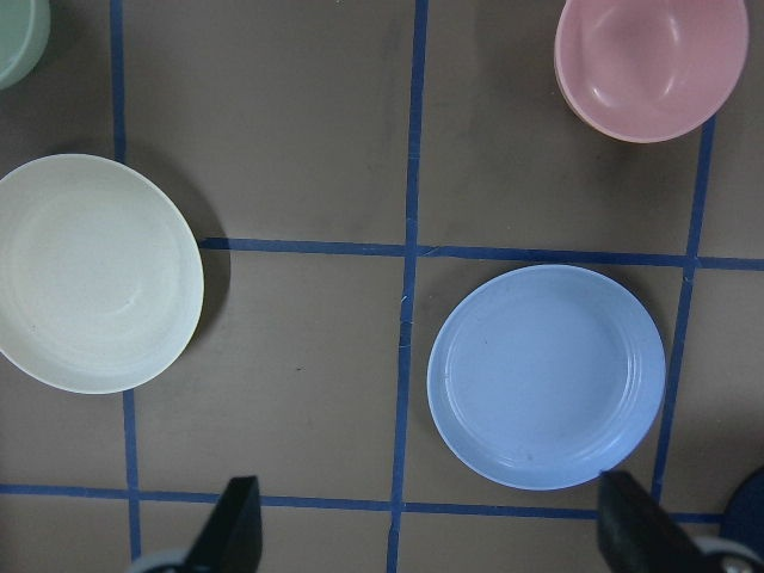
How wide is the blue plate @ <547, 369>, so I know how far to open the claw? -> around 19.9 centimeters
